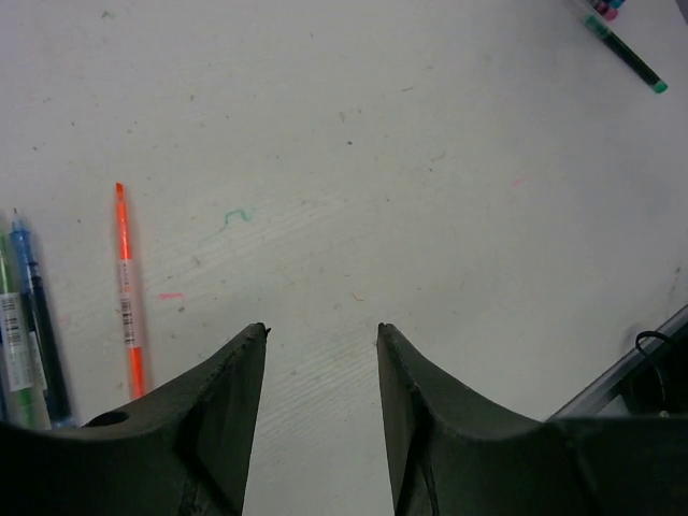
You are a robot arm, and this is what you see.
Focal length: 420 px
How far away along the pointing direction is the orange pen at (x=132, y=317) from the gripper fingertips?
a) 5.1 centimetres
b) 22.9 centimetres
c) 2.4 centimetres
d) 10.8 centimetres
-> a
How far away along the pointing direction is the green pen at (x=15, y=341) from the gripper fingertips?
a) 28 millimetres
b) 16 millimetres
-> a
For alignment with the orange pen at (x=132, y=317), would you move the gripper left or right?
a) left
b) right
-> a
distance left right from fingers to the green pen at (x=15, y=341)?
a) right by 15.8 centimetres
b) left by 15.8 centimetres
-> b
